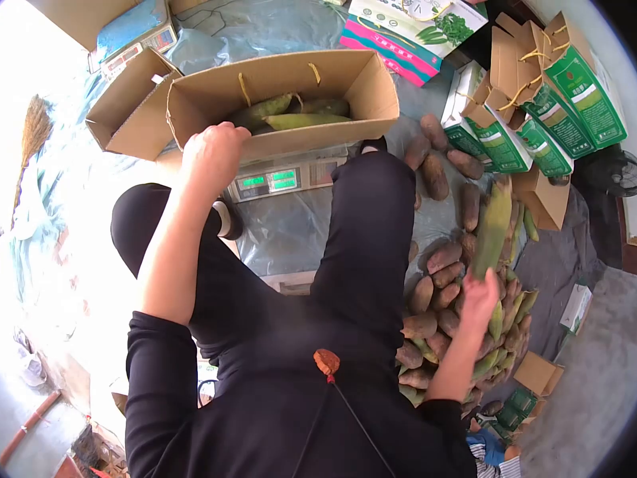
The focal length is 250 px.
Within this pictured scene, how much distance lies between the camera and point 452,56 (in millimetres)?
706

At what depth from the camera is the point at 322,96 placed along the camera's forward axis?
53.5cm

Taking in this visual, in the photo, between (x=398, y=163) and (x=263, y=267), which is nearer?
(x=398, y=163)

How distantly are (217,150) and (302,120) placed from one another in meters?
0.247

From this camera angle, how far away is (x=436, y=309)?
2.571ft

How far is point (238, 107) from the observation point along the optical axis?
0.472 m

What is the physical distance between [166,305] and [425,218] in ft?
2.584

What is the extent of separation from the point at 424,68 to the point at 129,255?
2.992ft

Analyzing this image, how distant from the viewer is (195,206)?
0.235 meters

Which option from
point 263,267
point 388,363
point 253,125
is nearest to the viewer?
point 388,363

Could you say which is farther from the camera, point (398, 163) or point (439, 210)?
point (439, 210)

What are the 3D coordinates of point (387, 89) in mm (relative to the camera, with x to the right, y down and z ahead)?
(126, -262, 359)

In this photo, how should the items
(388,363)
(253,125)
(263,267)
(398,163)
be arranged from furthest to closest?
(263,267)
(253,125)
(388,363)
(398,163)

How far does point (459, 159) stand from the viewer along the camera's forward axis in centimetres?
70.8

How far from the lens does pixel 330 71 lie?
42.5 cm

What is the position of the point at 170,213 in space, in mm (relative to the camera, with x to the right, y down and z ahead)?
(-161, -28, 232)

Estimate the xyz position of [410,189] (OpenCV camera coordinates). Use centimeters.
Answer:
(12.5, -6.7, 31.0)

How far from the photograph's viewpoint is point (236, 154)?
0.260m

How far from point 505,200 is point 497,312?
50.8 cm

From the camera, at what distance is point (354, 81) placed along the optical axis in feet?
1.496

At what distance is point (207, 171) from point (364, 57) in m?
0.351

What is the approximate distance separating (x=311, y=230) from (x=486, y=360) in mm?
794
